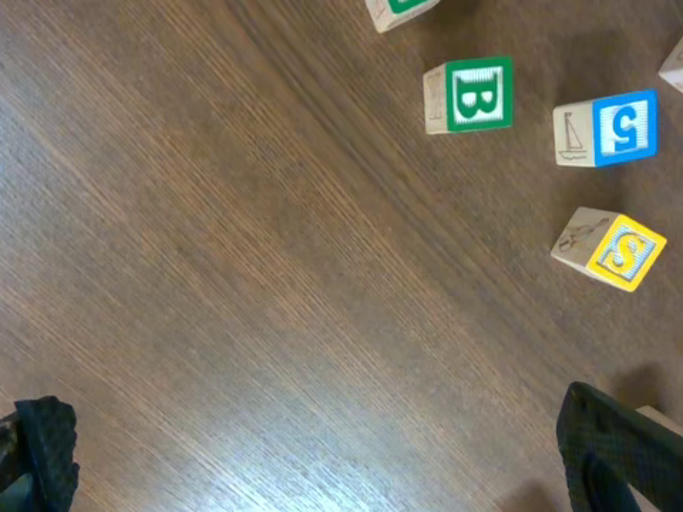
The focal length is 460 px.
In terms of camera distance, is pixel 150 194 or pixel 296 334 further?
pixel 296 334

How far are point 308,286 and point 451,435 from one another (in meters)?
0.128

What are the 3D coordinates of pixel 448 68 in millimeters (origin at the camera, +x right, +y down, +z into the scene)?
(46, -81, 205)

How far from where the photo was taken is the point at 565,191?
0.844 ft

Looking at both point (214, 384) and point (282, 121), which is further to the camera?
point (214, 384)

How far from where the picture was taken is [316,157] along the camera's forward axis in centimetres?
23.5

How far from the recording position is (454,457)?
0.285m

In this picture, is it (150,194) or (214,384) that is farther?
(214,384)

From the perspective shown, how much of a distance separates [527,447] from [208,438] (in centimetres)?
19.2

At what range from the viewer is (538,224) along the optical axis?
25.9 centimetres

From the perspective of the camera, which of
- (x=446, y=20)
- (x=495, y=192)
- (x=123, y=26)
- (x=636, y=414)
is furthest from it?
(x=495, y=192)

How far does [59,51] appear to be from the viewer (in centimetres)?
20.7

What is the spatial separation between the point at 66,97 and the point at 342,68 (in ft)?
0.442

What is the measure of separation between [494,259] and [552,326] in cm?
5.5

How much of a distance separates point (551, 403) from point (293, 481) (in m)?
0.161

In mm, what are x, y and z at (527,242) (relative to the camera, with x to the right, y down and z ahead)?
(100, -7, 261)

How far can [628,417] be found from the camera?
0.253 ft

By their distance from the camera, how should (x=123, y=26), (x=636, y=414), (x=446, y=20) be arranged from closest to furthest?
(x=636, y=414), (x=123, y=26), (x=446, y=20)

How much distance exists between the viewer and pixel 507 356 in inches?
10.81

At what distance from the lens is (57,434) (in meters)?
0.087

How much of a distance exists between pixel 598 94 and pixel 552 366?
15.1cm

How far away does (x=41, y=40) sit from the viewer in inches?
8.07

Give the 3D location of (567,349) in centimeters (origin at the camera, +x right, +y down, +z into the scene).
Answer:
(13.0, 5.4, 27.9)
